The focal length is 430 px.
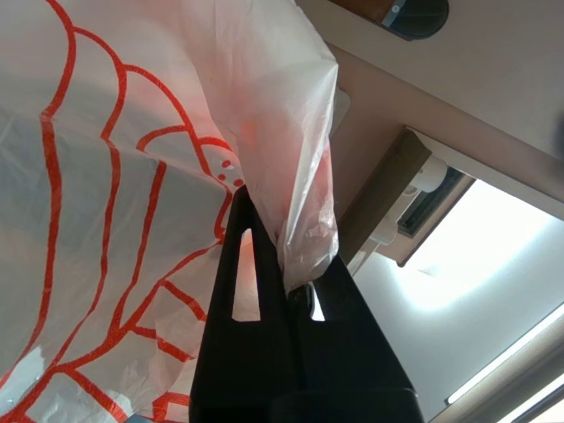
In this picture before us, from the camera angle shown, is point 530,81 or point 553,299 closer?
point 530,81

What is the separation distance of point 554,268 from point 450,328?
303mm

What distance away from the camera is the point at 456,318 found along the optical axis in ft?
4.117

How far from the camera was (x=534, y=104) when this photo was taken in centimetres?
93.7

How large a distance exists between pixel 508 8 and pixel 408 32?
0.177 meters

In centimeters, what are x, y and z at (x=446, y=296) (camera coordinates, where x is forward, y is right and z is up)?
(121.9, 43.3, -22.7)

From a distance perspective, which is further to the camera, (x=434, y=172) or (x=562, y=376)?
(x=562, y=376)

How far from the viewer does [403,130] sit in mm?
985

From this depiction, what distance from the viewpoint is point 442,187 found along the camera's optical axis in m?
1.056

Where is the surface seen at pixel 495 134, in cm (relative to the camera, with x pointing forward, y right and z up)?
(97.4, 44.5, 16.2)

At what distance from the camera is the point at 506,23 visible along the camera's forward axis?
2.841 ft

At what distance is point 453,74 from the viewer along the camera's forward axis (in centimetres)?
92.0

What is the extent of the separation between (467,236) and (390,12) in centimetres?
57.1

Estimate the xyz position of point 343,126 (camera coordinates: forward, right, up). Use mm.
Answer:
(990, 133, 189)

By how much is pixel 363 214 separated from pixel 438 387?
0.704 metres

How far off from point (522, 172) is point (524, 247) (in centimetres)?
21.1

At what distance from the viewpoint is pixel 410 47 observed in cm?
89.9

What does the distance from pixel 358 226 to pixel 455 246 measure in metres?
0.270

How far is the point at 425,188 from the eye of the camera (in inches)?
37.23

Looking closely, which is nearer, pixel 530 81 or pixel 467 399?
pixel 530 81

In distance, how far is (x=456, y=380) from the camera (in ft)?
4.491

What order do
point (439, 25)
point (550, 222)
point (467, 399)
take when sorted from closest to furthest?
point (439, 25)
point (550, 222)
point (467, 399)

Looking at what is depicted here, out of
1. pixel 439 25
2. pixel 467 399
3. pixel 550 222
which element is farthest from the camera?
pixel 467 399
